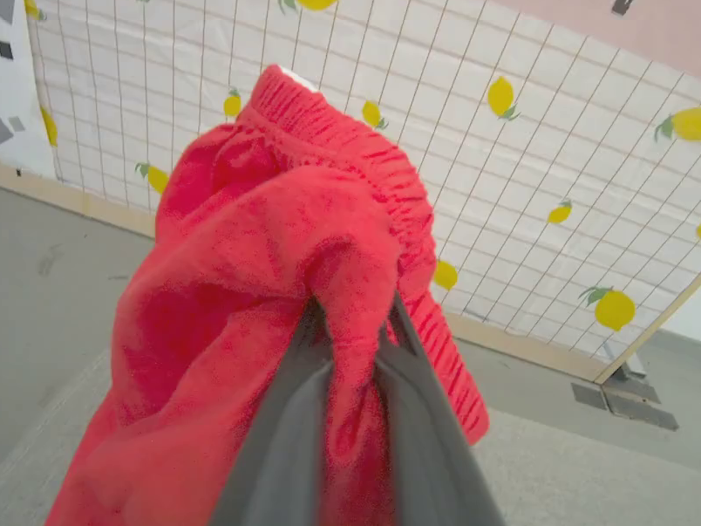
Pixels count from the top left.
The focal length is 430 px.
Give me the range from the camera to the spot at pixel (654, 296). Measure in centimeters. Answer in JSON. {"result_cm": 74}
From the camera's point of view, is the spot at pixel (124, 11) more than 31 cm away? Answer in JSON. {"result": true}
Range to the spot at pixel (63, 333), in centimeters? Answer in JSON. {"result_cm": 67}
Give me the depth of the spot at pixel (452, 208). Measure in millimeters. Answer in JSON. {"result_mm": 711}
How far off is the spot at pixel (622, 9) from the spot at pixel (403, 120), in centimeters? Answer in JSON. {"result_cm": 30}
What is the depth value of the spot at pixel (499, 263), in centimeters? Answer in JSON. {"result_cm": 76}
